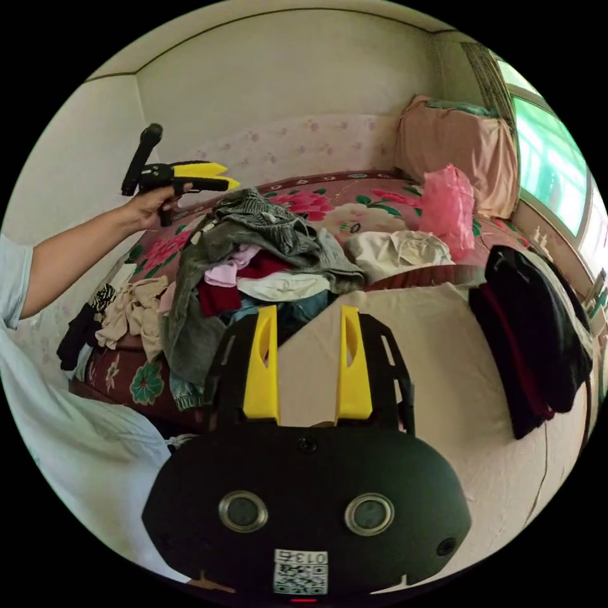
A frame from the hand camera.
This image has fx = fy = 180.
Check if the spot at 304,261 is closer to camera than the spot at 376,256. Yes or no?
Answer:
Yes.
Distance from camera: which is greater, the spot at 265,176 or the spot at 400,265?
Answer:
The spot at 265,176.
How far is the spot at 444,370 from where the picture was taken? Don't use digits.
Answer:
Twenty-four centimetres.
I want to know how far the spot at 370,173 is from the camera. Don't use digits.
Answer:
One hundred thirty-one centimetres.
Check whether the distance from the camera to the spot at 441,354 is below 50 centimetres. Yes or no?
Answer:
Yes.
